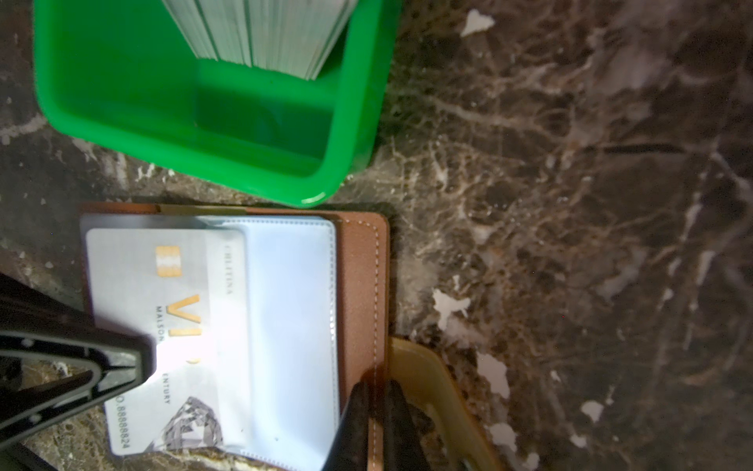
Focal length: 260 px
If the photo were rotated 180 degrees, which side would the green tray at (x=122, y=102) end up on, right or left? right
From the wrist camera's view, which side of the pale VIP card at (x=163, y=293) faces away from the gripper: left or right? left
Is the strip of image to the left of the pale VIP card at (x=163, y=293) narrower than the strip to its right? yes
